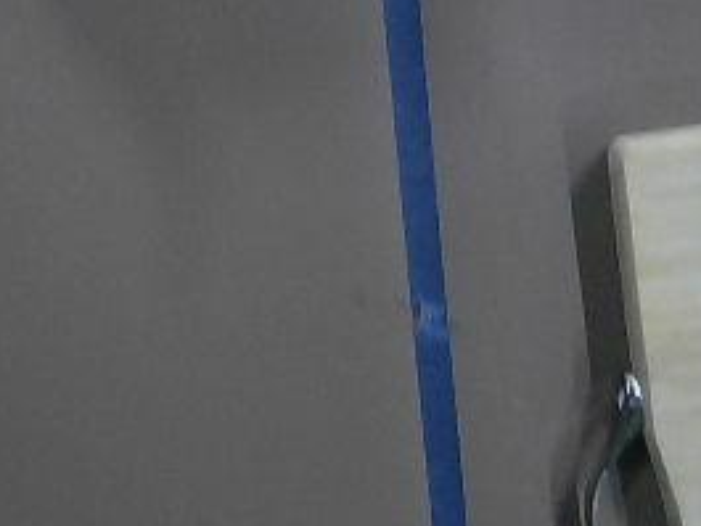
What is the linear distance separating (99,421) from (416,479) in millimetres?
90

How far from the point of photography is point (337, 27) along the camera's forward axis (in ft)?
1.071

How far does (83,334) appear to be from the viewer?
34.5 cm

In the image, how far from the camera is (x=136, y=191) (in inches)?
13.26

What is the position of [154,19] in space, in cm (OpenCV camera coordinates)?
(-5.3, -6.6, 32.8)

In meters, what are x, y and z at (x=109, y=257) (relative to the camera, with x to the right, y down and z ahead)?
(-0.066, -0.002, 0.341)

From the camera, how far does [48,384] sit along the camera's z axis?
1.141 ft

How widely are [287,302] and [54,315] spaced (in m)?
0.065

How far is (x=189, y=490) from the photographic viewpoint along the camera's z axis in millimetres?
352

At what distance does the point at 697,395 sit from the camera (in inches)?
13.02

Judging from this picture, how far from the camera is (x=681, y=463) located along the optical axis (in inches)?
13.17

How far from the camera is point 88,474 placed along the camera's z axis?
0.352m

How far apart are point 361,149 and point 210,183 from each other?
4.2 cm

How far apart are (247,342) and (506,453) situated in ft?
0.255

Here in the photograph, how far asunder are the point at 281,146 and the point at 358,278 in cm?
4.2

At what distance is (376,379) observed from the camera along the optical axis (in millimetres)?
345

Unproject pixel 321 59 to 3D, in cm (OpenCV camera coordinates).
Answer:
(-0.8, -5.5, 32.8)

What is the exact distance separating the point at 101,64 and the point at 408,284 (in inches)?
4.05
